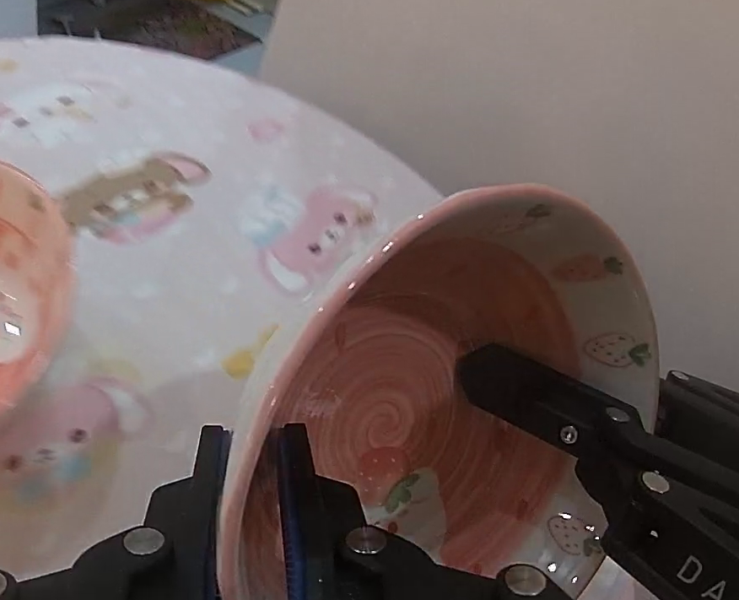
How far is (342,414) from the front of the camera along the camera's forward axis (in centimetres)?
13.8

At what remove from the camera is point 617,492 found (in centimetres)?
10.0

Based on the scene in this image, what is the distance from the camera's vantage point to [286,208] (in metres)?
0.276

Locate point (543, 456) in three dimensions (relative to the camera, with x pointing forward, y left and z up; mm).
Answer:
(151, -56, -47)

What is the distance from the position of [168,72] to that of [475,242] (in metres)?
0.286

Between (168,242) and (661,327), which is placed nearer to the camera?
(168,242)

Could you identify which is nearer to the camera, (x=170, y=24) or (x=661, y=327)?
(x=661, y=327)

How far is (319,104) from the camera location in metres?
0.508

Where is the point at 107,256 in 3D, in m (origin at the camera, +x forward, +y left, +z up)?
(0.216, 0.119, 0.020)

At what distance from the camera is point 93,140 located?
0.252m

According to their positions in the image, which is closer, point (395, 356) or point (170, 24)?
point (395, 356)

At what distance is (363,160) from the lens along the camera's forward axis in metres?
0.326

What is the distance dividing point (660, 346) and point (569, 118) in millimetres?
220

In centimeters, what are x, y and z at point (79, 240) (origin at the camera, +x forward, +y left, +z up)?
(21.5, 13.5, 2.9)

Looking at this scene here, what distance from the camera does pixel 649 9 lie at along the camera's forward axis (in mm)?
291

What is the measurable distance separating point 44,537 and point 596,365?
0.620 ft

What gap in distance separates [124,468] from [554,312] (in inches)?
6.15

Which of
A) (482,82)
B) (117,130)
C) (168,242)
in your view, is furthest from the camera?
(482,82)

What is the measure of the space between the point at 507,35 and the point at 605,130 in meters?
0.105

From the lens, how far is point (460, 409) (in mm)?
158

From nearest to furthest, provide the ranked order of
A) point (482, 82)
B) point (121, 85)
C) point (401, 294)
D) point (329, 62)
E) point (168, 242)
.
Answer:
point (401, 294) < point (168, 242) < point (121, 85) < point (482, 82) < point (329, 62)

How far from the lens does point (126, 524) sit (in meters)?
0.159

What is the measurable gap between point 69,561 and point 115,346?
9.1 centimetres
